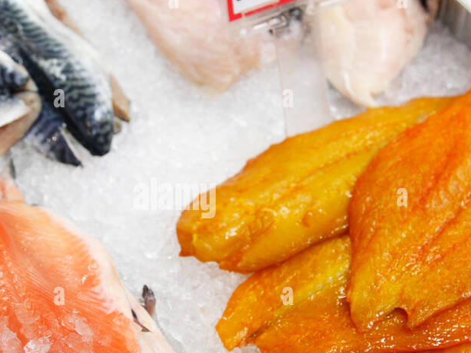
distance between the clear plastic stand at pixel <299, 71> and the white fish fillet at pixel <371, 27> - 9 centimetres
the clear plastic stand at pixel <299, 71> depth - 70 centimetres
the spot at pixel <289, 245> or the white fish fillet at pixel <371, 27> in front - the spot at pixel <289, 245>
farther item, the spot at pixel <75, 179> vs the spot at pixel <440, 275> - the spot at pixel <75, 179>
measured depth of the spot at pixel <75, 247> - 60 centimetres
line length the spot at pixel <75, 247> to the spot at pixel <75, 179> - 12 centimetres
